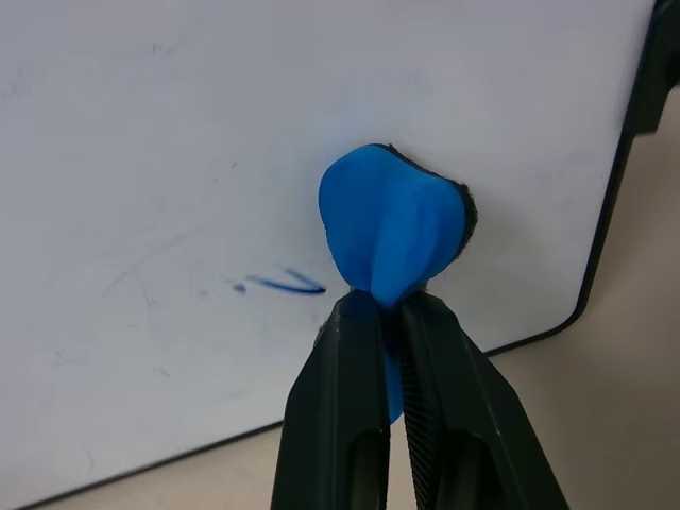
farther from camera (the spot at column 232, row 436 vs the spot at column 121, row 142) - The spot at column 232, row 436
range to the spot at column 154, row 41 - 0.08 m
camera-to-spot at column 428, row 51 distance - 0.08 m
